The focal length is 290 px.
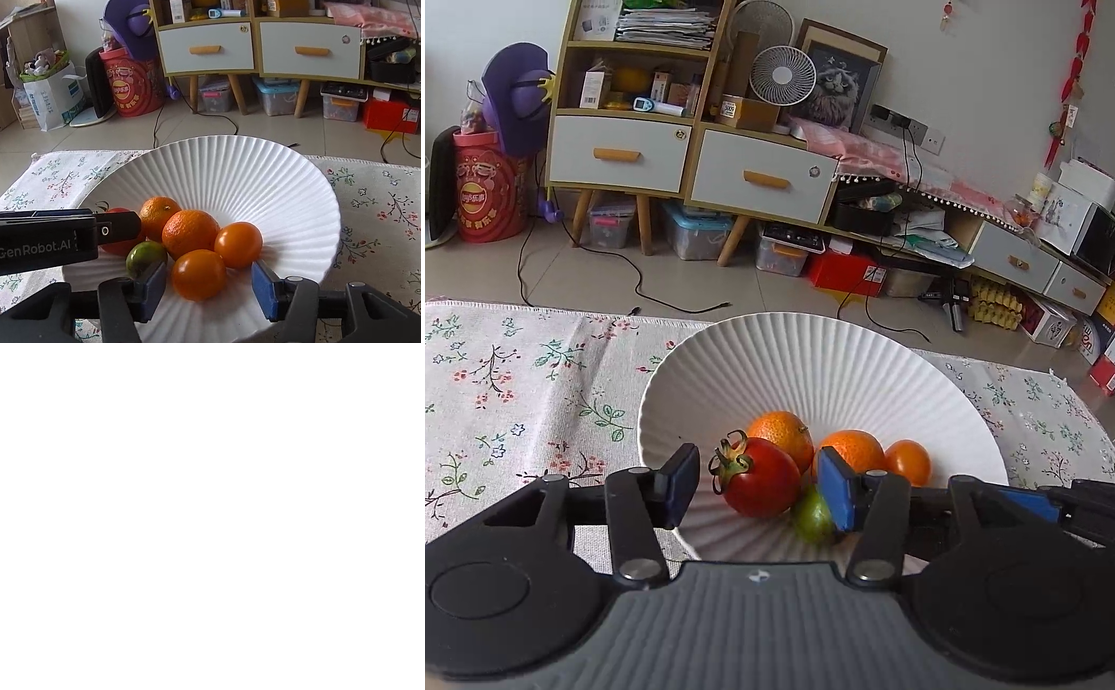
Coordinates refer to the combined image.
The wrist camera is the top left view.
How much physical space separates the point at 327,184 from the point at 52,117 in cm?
153.5

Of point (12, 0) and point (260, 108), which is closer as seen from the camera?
point (260, 108)

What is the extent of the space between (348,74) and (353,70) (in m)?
0.025

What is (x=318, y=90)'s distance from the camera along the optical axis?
1055 millimetres

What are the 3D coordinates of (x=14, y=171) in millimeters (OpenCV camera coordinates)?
(-928, -24, 1127)

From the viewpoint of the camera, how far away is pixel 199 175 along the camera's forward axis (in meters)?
0.266

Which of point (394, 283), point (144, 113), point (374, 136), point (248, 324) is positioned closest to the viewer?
point (248, 324)

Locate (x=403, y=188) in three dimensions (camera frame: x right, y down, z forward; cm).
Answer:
(19.9, 1.3, 24.5)

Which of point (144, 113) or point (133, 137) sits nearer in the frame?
point (133, 137)

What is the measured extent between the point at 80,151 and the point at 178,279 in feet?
1.024

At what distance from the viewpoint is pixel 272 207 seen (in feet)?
0.722

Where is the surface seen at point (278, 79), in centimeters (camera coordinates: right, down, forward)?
(26.8, -36.7, 107.2)

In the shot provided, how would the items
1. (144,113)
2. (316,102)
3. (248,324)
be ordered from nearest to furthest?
(248,324) → (316,102) → (144,113)

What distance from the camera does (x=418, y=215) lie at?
0.217 m

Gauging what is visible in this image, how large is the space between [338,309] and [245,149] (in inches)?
7.76

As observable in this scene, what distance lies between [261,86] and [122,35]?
61.3 cm

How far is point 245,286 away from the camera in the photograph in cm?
16.4

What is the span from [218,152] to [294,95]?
887mm

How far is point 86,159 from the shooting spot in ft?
1.235

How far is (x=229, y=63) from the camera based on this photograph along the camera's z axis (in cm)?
100.8

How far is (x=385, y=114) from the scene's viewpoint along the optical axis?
0.912 meters

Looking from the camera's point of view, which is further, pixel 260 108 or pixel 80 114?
pixel 80 114

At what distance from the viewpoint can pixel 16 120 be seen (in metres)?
1.748
